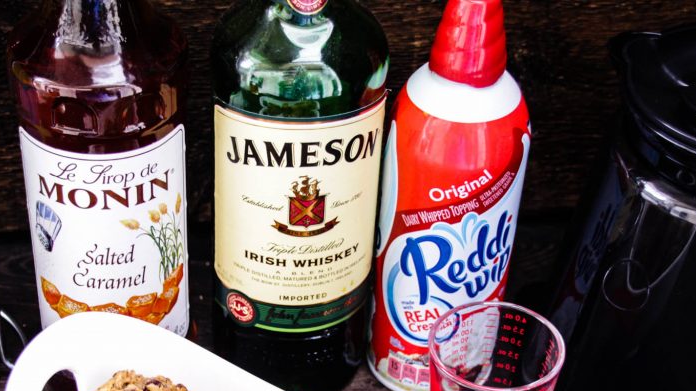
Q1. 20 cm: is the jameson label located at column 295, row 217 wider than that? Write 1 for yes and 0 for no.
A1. 0

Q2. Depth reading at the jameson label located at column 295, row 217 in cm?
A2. 59.5 cm

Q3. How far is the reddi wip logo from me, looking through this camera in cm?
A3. 62.6 cm

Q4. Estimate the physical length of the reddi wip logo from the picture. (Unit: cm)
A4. 6.5 cm

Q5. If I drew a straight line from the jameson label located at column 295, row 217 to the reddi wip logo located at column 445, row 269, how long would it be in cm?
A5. 7.1 cm

